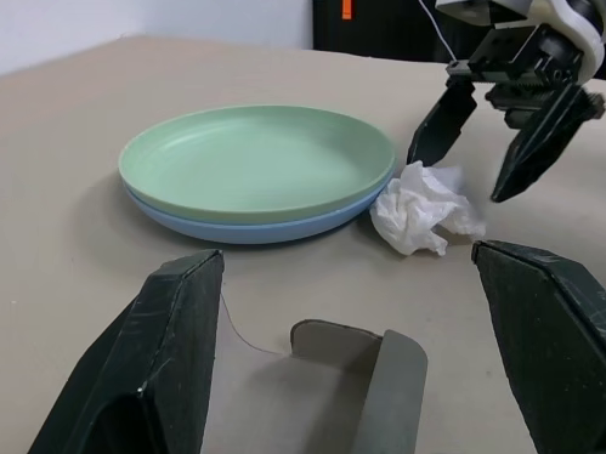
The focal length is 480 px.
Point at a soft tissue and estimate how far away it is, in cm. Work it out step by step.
Position in the image: (420, 200)
Endpoints: (377, 230), (460, 195)
Size in pixels = √((460 - 377)² + (230 - 195)²) = 90 px
Real size ≈ 5.6 cm
Depth = focal length · real size / size in pixels = 480 · 5.6 / 90 = 29.9 cm
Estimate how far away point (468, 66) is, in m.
0.316
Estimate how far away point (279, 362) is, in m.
0.206
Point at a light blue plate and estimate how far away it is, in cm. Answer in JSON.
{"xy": [307, 227], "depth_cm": 27.8}
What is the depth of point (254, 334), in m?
0.221
